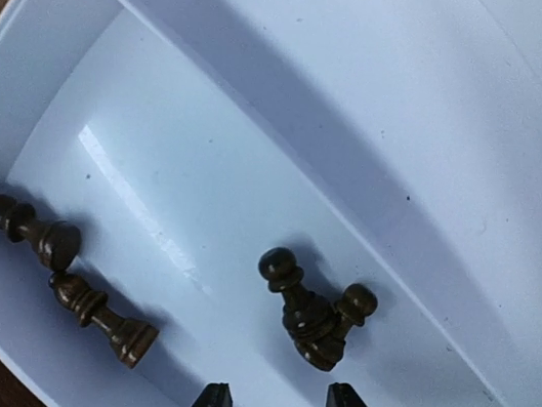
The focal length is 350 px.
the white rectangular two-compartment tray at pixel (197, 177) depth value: 4.0 inches
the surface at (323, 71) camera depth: 3.6 inches
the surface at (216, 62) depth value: 3.7 inches
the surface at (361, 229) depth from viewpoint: 3.9 inches
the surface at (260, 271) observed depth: 3.9 inches
